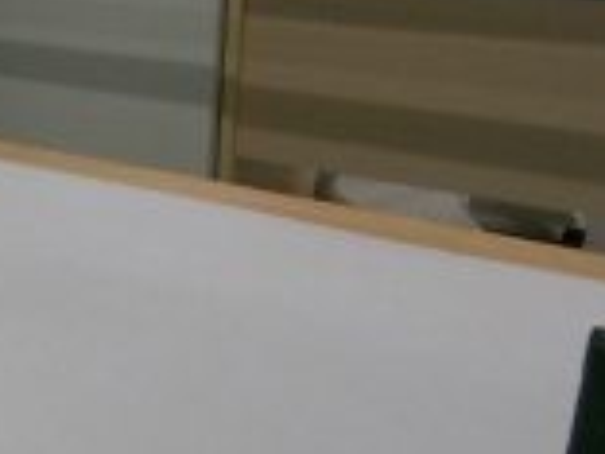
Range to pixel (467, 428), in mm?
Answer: About 299 millimeters.
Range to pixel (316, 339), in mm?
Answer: About 345 millimeters.
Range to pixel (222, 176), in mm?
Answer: About 1646 millimeters.
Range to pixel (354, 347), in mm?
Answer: About 344 millimeters.
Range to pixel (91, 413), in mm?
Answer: About 278 millimeters.
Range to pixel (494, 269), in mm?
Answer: About 431 millimeters.
